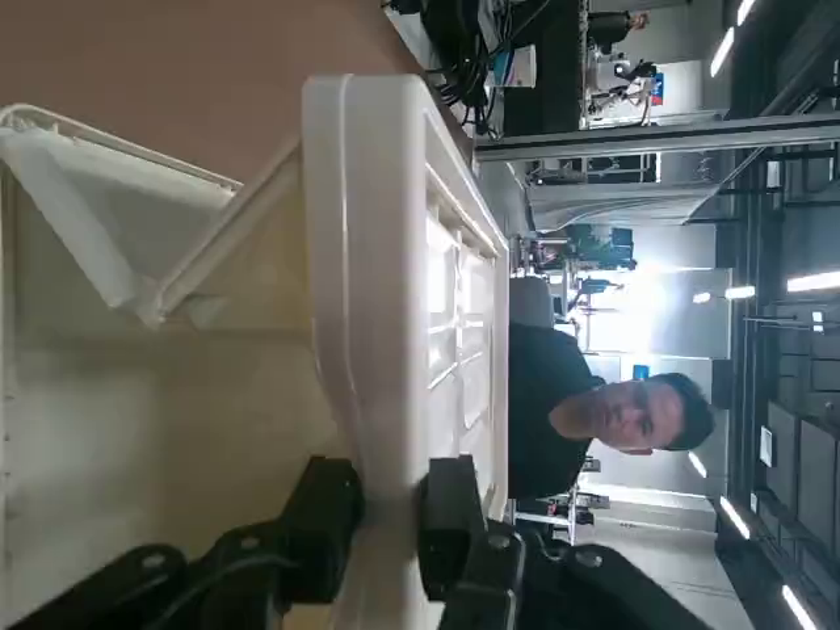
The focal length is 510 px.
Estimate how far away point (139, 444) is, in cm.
24.9
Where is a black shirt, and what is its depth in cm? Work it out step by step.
Pixel: (549, 370)
Edge pixels: (553, 494), (556, 330)
Apparent size = √((556 - 553)² + (494 - 330)²) = 164 px
Physical size ≈ 44.1 cm
Distance = focal length × physical size / apparent size = 510 × 44.1 / 164 = 137.1 cm
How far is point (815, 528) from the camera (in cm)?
496.9
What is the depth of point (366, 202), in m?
0.116
